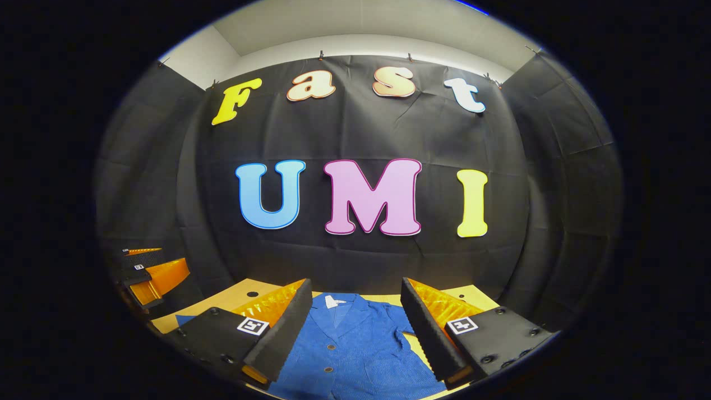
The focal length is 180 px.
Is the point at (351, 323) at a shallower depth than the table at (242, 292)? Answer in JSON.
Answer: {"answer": true}
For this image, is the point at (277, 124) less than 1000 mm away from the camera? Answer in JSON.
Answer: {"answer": true}
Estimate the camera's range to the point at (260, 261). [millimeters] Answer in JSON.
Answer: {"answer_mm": 709}
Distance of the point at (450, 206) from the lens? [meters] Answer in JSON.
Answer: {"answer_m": 0.631}
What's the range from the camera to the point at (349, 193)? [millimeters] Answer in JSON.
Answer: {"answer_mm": 659}
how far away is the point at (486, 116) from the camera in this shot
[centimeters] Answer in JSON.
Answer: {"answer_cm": 66.3}
